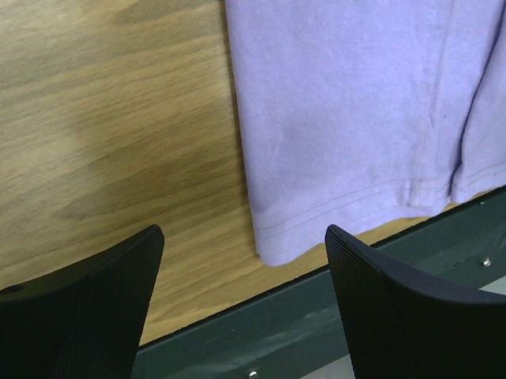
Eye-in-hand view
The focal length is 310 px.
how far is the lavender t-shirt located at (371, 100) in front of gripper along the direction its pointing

6.7 centimetres

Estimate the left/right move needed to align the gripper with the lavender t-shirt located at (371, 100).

7.1 centimetres to the right

